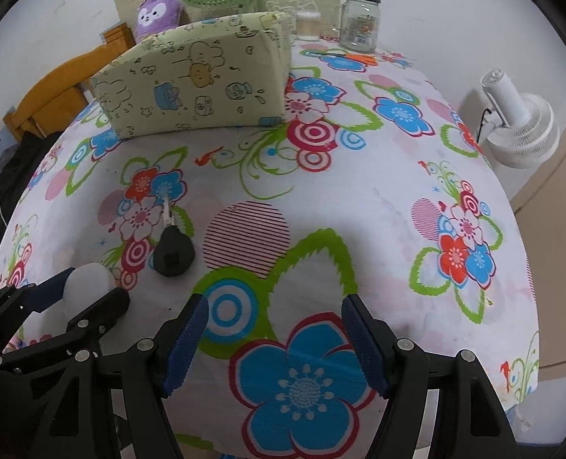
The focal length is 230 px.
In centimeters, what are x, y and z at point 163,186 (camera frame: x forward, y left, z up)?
(17.7, 10.1, 3.7)

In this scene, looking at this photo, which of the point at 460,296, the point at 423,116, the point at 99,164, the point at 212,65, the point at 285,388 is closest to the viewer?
the point at 285,388

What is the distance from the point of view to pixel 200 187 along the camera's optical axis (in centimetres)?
17.4

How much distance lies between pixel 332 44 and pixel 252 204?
468 mm

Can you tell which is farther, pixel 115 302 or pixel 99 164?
pixel 99 164

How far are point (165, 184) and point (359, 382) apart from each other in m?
0.202

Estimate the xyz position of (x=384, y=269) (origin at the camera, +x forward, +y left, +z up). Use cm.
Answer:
(13.8, -6.6, -2.6)

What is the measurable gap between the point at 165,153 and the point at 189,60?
0.311ft

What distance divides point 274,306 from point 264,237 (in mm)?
45

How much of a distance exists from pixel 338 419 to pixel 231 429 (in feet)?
0.197

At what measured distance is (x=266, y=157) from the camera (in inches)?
7.42

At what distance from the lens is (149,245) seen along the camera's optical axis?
150 millimetres

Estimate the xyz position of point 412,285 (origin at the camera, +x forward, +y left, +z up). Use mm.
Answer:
(132, -85, -36)

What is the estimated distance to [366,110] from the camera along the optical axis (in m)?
0.228

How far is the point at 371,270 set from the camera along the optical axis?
0.454 ft

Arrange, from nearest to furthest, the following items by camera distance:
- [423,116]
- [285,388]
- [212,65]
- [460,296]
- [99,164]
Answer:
[285,388] → [460,296] → [212,65] → [99,164] → [423,116]

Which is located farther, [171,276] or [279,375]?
[171,276]

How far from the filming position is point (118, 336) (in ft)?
0.380

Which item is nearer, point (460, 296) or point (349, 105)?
point (460, 296)

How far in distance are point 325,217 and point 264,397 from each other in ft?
0.394

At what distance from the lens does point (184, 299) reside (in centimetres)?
13.1

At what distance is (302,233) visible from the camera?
152 millimetres

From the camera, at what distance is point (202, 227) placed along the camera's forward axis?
0.512 feet
